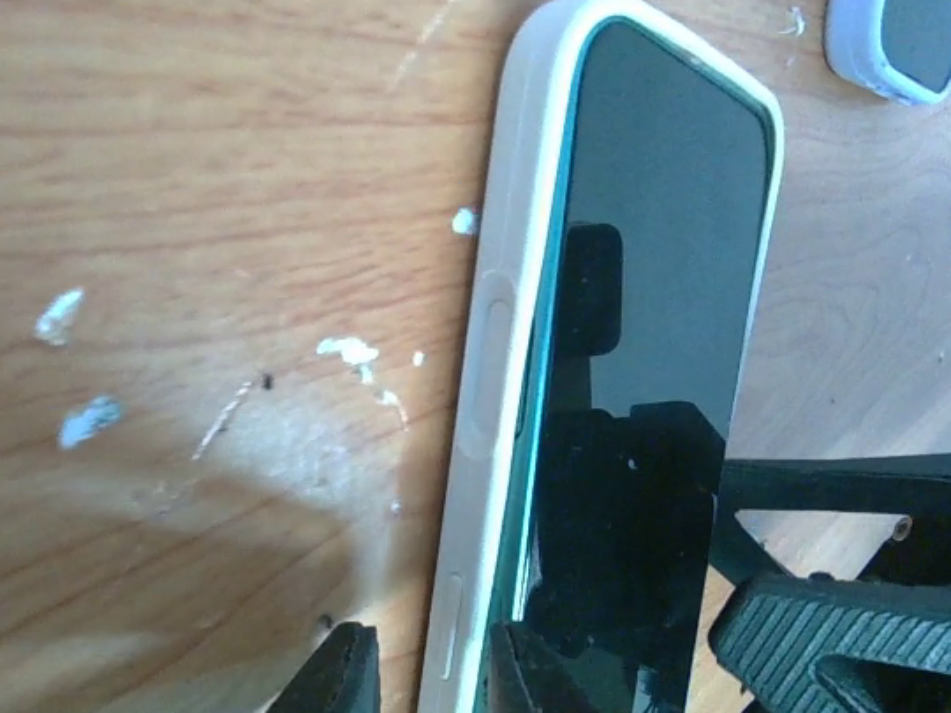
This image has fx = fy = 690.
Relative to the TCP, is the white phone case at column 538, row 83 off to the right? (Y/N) Y
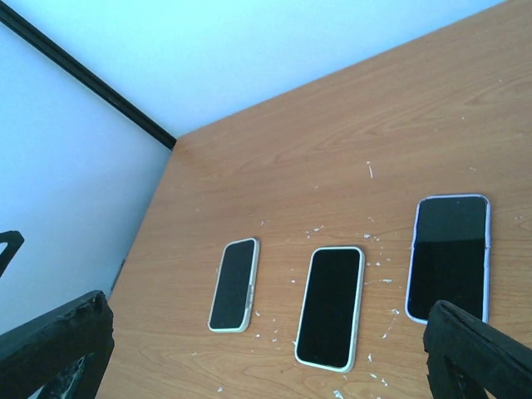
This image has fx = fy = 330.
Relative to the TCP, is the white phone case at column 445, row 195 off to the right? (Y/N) Y
